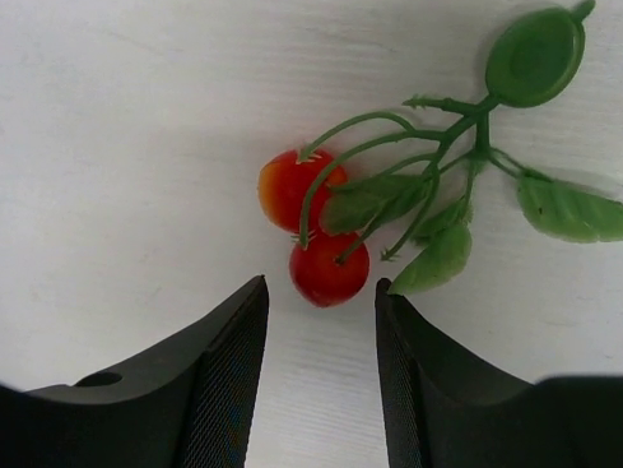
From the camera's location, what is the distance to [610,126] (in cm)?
11.8

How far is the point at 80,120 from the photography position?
15.4 centimetres

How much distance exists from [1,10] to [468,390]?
152mm

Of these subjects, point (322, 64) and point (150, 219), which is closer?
point (322, 64)

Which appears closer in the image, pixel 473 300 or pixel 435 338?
pixel 435 338

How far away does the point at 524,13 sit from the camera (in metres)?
0.109

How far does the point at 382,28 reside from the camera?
0.119 meters

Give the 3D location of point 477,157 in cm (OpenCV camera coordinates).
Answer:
(4.5, -2.1, 13.1)

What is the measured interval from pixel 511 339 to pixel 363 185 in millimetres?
76

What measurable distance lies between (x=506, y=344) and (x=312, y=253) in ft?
0.249

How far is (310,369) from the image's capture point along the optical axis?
0.643ft

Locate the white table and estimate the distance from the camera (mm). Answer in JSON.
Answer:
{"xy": [88, 87], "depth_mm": 147}

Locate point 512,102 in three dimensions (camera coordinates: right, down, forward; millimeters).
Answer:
(49, -32, 119)

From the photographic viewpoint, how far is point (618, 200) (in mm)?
128

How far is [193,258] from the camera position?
0.176 m

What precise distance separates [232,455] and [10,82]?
12.6cm

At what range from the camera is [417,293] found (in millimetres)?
162

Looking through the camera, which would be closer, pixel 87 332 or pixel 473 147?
pixel 473 147
